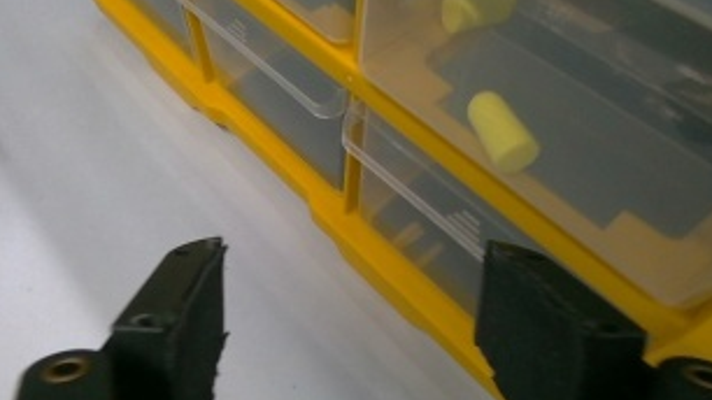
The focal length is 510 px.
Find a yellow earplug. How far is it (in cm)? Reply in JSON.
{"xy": [510, 143], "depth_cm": 12.9}
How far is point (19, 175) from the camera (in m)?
0.301
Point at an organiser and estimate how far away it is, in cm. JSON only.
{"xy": [599, 73], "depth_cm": 10.4}
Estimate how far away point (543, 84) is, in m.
0.115
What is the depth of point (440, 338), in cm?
22.7
